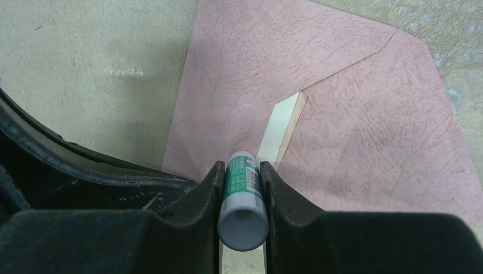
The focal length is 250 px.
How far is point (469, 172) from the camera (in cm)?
15.4
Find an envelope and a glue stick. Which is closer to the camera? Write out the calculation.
Envelope: at (376, 158), depth ≈ 15.7 cm
Glue stick: at (242, 221), depth ≈ 9.4 cm
Comparison: 9.4 < 15.7
Closer to the camera: glue stick
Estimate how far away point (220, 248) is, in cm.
11.5
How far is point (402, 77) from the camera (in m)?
0.143
